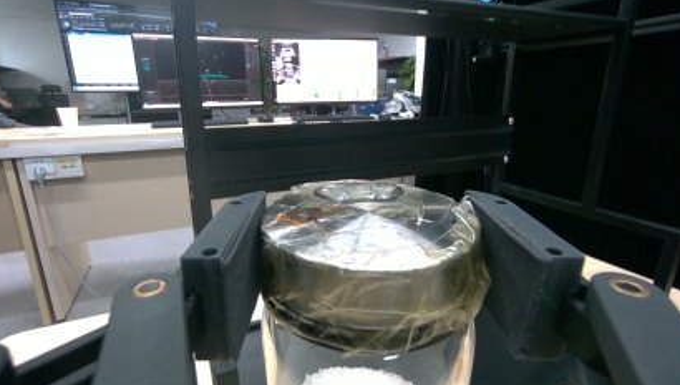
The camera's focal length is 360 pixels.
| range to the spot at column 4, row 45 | 427.6 cm |
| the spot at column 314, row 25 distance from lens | 29.4 cm |
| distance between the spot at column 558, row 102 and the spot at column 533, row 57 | 16.9 cm |
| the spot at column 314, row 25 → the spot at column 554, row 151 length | 111.7 cm |
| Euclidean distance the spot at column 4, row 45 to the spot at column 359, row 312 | 611.1 cm |
